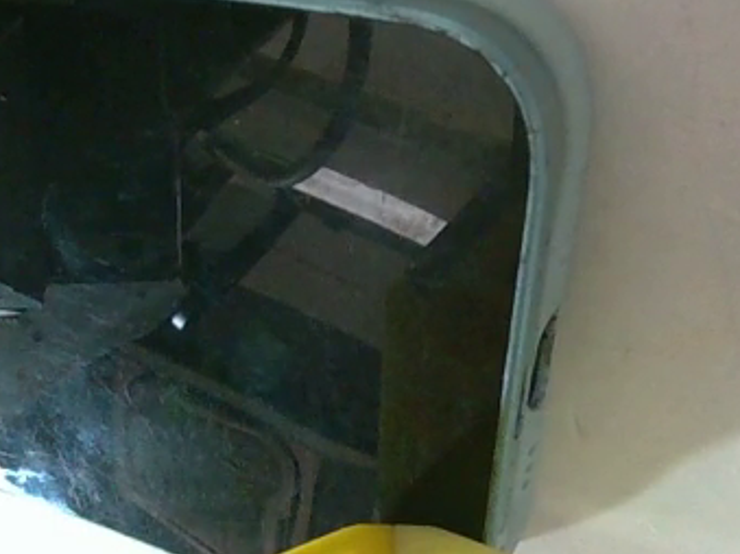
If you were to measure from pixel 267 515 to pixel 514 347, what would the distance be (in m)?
0.039

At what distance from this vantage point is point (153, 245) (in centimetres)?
9.1

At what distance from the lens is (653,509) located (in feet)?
0.299

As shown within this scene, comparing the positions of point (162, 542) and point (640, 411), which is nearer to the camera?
point (640, 411)

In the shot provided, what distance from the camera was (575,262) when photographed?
0.269ft

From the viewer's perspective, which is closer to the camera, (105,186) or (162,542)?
(105,186)

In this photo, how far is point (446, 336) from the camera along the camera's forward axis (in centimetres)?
8.4

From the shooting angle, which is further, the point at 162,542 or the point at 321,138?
the point at 162,542

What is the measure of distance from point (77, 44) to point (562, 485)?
0.225 feet

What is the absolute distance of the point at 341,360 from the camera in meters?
0.089

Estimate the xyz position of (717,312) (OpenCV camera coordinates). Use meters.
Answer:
(0.032, 0.003, 0.079)

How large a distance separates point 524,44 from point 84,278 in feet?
0.179

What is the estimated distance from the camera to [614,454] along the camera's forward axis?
0.294ft

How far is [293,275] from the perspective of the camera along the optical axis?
0.087 metres

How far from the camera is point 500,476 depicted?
3.48 inches

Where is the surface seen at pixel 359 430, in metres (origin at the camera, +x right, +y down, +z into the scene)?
(-0.001, 0.016, 0.092)

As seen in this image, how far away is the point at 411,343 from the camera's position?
0.280ft

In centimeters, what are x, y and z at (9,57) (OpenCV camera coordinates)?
(-3.7, -2.3, 8.8)

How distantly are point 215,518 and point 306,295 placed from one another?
0.035m
